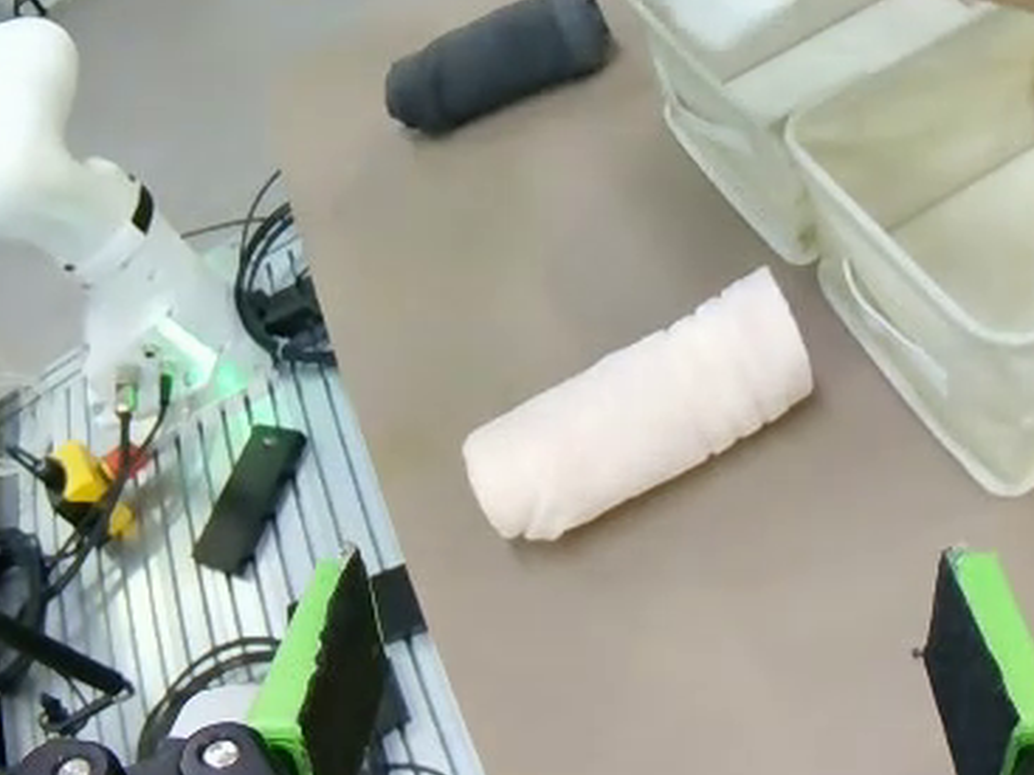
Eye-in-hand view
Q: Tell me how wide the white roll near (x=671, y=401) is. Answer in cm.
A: Approx. 8.0cm
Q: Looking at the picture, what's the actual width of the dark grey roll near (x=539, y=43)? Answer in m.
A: Approx. 0.081m
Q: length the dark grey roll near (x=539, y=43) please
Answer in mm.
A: Approx. 208mm
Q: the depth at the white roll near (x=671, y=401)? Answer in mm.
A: Approx. 591mm
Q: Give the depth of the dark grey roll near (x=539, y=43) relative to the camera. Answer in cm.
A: Approx. 87.5cm
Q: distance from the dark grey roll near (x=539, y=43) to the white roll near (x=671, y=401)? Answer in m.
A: Approx. 0.413m
